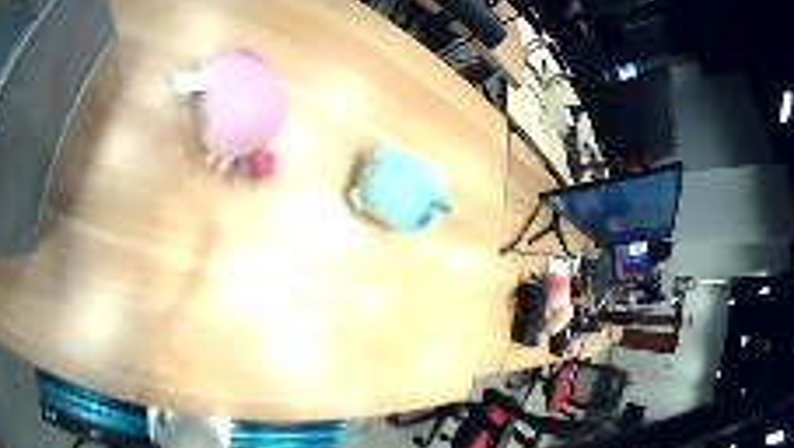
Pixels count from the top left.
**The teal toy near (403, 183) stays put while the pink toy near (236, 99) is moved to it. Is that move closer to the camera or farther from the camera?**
Farther.

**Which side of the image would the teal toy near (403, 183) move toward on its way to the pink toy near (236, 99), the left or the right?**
Left.

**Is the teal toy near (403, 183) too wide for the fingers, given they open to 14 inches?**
No.

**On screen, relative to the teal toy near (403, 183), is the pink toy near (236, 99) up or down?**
Up.

